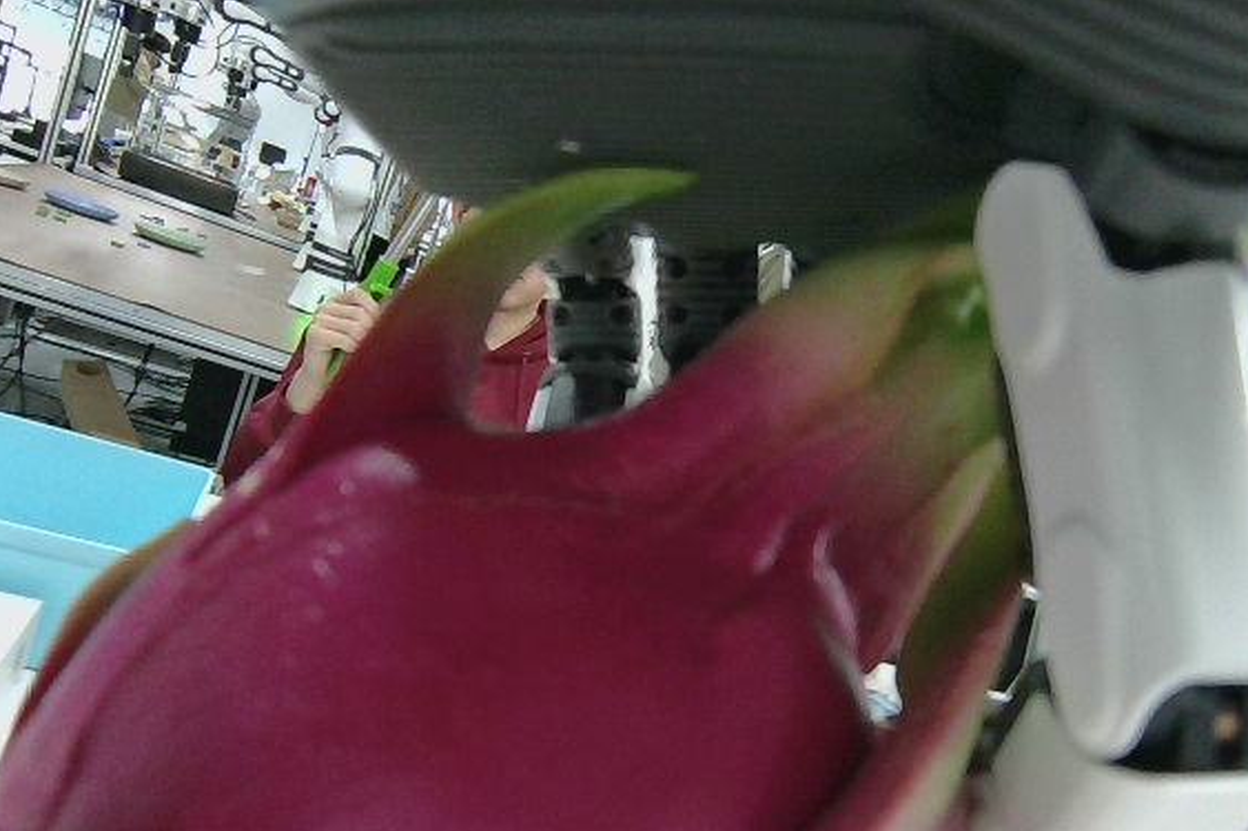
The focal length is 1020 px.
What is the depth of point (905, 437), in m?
0.10
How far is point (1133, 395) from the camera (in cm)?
7.5
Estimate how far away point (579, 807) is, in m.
0.09
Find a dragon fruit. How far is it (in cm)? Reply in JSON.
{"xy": [475, 727], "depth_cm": 8.8}
